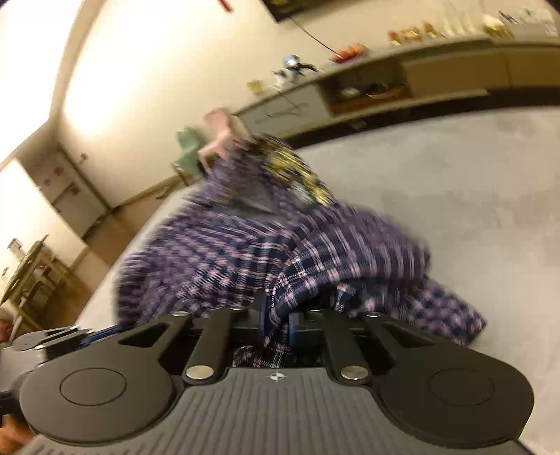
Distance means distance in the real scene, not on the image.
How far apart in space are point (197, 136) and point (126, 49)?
121.7cm

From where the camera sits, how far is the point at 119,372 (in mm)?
51

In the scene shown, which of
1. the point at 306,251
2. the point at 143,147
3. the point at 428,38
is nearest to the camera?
the point at 306,251

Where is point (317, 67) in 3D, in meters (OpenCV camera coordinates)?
(0.267, -1.068, 1.405)

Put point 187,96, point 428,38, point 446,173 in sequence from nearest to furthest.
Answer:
point 446,173 < point 428,38 < point 187,96

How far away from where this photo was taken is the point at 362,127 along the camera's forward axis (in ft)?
4.564

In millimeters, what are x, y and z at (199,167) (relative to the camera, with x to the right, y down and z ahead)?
(-691, -618, 2264)

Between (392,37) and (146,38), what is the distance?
194.7 cm

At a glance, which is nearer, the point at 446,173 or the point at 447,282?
the point at 447,282

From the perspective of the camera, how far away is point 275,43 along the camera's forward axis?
1.378 metres

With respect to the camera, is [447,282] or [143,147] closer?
[447,282]

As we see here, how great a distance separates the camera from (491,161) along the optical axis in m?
0.214

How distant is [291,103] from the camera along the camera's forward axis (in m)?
1.364

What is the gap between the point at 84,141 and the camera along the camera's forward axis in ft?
10.672

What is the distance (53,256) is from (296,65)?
451.5cm

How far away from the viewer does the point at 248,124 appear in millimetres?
1591

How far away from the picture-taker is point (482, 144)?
9.35 inches

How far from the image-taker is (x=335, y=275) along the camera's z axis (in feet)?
0.385

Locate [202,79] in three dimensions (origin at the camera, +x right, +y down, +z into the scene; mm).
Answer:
(-592, -1259, 1794)

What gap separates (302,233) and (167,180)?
326.6 centimetres

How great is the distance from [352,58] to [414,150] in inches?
48.80

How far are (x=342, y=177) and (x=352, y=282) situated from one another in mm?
253
